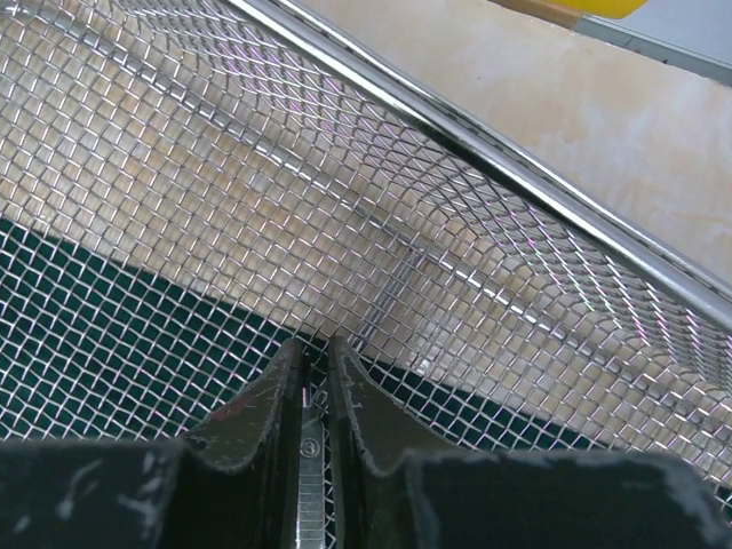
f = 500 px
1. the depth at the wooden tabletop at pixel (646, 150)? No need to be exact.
16 cm.
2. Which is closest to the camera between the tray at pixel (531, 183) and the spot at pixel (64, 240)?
The tray at pixel (531, 183).
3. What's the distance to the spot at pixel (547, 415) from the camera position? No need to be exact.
16 cm.
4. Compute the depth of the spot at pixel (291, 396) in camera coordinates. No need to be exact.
10 cm.
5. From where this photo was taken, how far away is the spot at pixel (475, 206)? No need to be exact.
13 cm.
